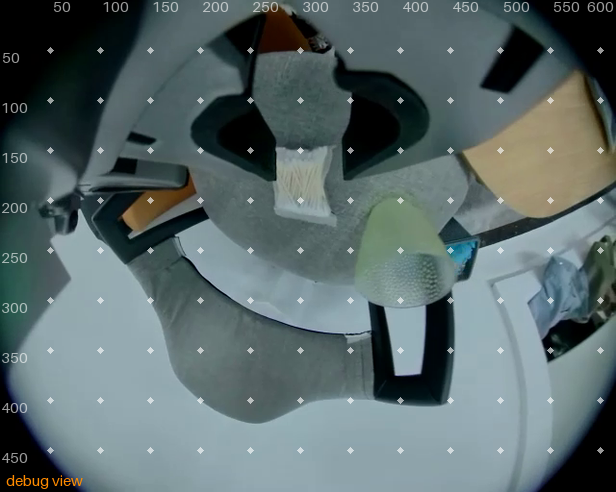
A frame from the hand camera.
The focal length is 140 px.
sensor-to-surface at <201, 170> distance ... 20.1 centimetres.
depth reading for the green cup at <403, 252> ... 8.5 centimetres.
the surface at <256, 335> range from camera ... 30.8 centimetres.
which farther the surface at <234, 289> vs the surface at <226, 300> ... The surface at <234, 289>.
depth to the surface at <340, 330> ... 58.0 centimetres.
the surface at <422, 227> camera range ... 9.7 centimetres.
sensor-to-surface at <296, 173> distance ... 13.8 centimetres.
